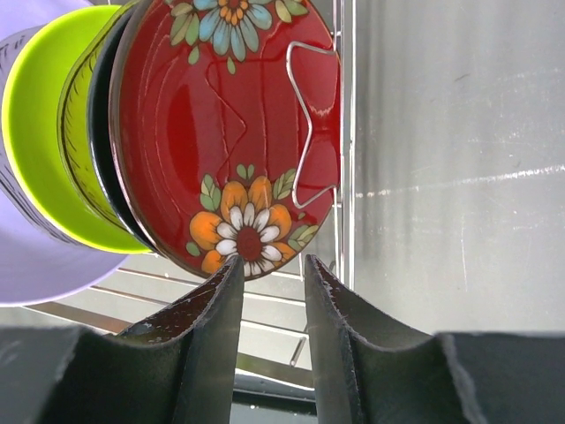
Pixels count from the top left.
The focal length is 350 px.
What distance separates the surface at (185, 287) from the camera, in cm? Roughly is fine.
It's 37 cm away.

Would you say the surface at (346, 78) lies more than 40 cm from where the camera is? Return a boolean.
False

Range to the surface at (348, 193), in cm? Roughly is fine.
The depth is 27 cm.

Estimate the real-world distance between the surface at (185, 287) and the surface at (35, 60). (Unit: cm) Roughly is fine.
It's about 25 cm.

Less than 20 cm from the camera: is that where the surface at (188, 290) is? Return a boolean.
False

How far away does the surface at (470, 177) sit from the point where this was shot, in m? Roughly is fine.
About 0.23 m.

